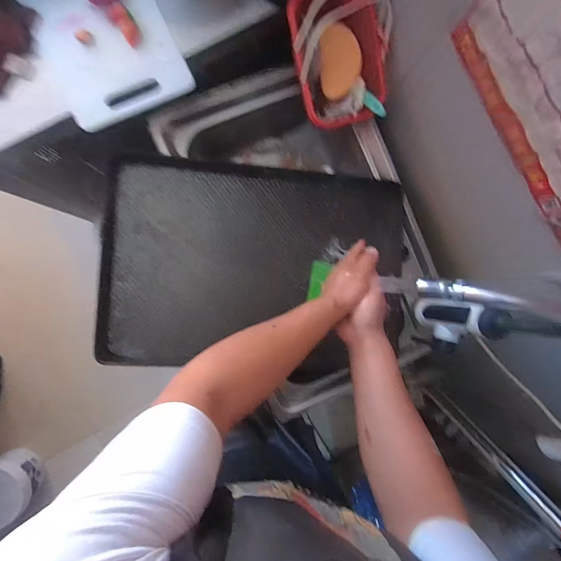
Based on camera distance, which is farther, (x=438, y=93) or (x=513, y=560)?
(x=513, y=560)

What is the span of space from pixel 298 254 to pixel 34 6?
0.611m

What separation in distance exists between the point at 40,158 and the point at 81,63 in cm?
20.6

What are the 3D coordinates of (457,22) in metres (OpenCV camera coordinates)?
(0.252, -0.368, 0.463)

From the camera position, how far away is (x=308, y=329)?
1.478 ft

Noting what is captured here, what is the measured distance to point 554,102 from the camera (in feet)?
1.303

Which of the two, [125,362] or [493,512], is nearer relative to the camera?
[125,362]

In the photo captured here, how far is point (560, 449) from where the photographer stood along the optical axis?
0.616m

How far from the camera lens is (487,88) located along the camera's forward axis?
0.479 m

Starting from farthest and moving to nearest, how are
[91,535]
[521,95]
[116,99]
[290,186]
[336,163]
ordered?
[336,163]
[290,186]
[116,99]
[521,95]
[91,535]

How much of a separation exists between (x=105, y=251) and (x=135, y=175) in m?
0.155

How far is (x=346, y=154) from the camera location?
2.692 ft

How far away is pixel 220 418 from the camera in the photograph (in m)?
0.352

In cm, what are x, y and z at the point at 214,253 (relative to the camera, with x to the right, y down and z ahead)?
(-13.6, -5.5, 66.5)

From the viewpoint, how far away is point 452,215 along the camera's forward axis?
691mm

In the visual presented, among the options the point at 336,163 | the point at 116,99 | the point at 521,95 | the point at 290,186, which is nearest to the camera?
the point at 521,95

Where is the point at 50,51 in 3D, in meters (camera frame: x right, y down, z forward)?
(-0.385, -0.383, 0.543)

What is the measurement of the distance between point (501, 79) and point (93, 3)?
0.653m

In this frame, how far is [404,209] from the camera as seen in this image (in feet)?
2.289

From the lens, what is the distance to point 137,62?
22.07 inches

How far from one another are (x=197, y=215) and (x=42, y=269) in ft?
4.089

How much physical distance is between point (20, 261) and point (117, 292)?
3.939ft

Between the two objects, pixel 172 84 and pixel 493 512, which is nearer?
pixel 172 84
